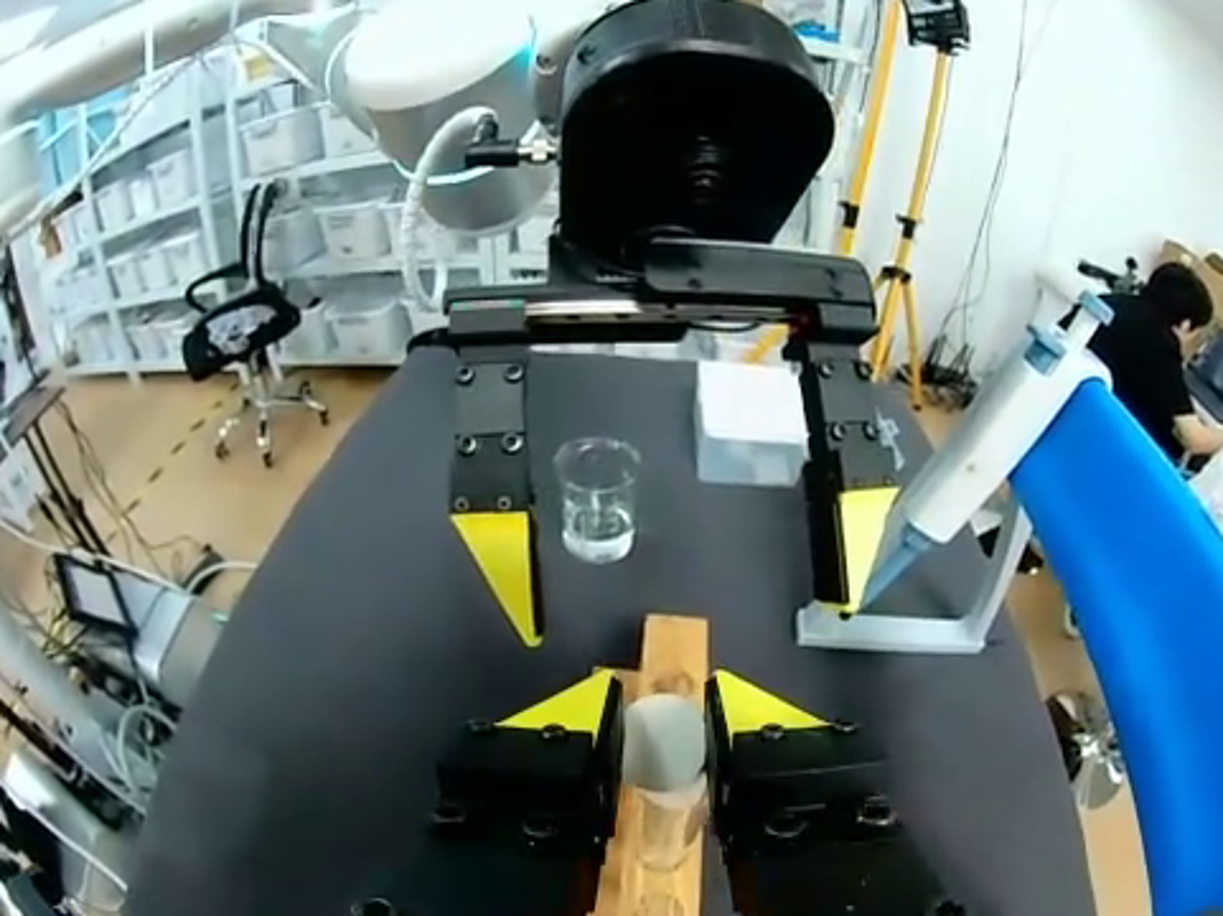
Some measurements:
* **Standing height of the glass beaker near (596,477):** 8.0 centimeters
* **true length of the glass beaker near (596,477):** 10.0 centimeters
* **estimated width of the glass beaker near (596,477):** 5.3 centimeters
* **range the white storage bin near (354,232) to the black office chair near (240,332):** 56.0 centimeters
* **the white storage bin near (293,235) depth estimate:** 157.6 centimeters
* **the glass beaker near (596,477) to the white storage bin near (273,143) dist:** 207.2 centimeters
